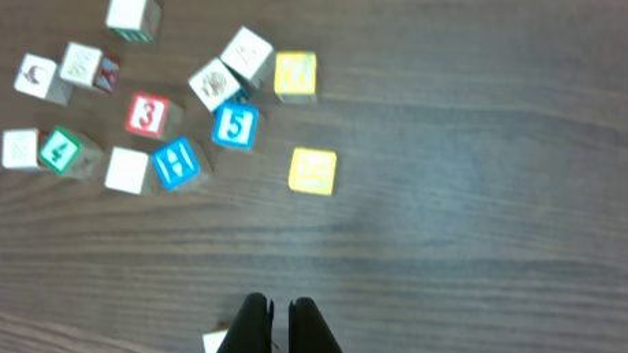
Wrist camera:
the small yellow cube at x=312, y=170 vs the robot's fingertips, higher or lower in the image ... higher
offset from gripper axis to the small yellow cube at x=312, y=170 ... 1.3 centimetres right and 6.7 centimetres down
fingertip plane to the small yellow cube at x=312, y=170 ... 20.8 centimetres
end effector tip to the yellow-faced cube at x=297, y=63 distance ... 25.3 centimetres
